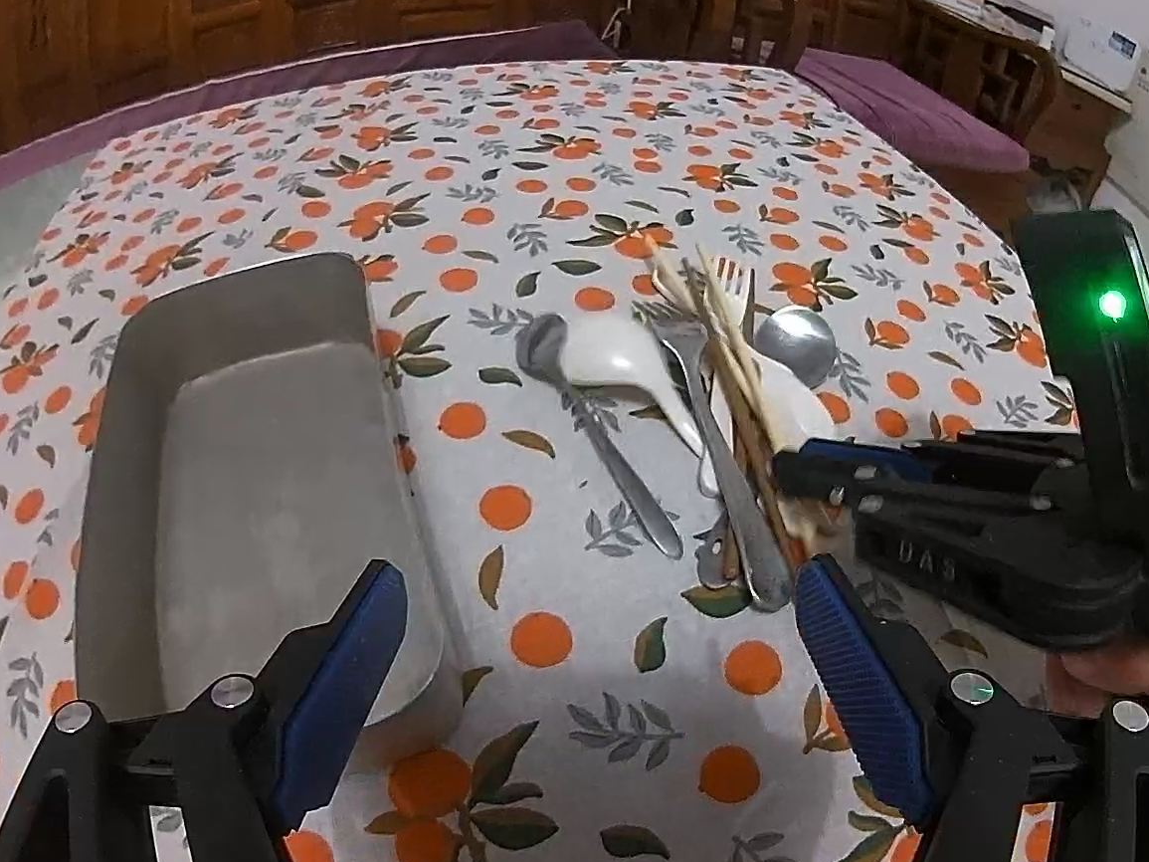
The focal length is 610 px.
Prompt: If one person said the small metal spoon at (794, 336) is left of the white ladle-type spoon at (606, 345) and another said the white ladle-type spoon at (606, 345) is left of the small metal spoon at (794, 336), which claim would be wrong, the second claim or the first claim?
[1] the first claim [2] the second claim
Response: [1]

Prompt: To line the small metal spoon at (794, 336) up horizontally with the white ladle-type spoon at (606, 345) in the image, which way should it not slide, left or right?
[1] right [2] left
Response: [1]

